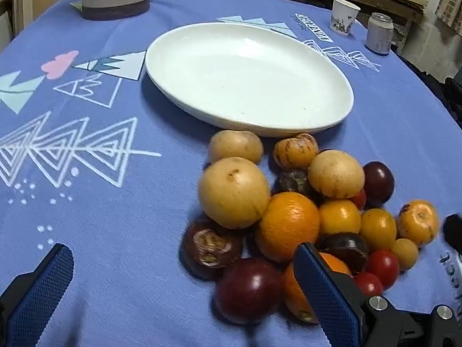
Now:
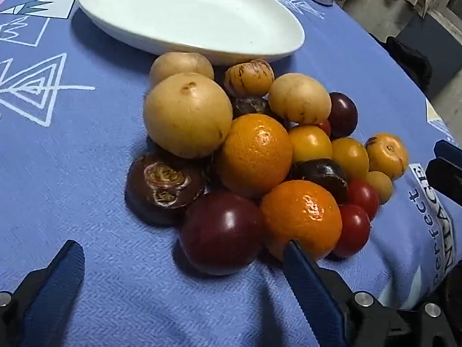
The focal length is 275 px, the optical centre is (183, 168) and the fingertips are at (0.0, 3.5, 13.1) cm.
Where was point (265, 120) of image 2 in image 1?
[297, 199]
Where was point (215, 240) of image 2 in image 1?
[242, 296]
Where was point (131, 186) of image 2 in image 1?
[184, 246]
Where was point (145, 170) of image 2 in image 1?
[195, 236]
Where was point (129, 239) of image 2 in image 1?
[176, 286]
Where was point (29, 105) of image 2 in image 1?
[104, 166]
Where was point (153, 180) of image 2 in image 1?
[201, 244]
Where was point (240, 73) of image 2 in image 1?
[286, 148]
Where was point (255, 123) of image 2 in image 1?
[288, 203]
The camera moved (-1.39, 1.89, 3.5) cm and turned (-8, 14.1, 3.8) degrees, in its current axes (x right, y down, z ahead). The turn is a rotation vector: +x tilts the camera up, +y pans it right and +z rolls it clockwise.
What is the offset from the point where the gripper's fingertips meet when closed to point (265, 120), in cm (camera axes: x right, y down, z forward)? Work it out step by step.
In image 1: (297, 199)
Lens distortion: too large to triangulate
Depth by eye ≈ 14.6 cm
Right of the camera ≈ 4.5 cm
Down from the camera ≈ -2.6 cm
From the fingertips = (right, down, depth) - fingertips = (4.5, -2.6, 14.6) - (0.0, 3.5, 13.1) = (4.5, -6.1, 1.5) cm
Is that point where the fingertips would close? no
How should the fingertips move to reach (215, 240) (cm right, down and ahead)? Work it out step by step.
In image 1: (242, 296)
Lens distortion: too large to triangulate
Depth by eye ≈ 11.1 cm
Right of the camera = (x - centre x) * depth / focal length = (215 - 183) * 11.1 / 275 = 1.3 cm
Down from the camera = (y - centre y) * depth / focal length = (240 - 168) * 11.1 / 275 = 2.9 cm
From the fingertips = (right, down, depth) - fingertips = (1.3, 2.9, 11.1) - (0.0, 3.5, 13.1) = (1.3, -0.6, -2.0) cm
Is that point where the fingertips would close? yes
